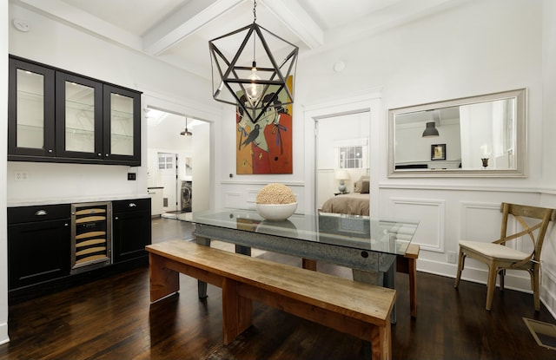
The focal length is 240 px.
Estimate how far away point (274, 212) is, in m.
2.078
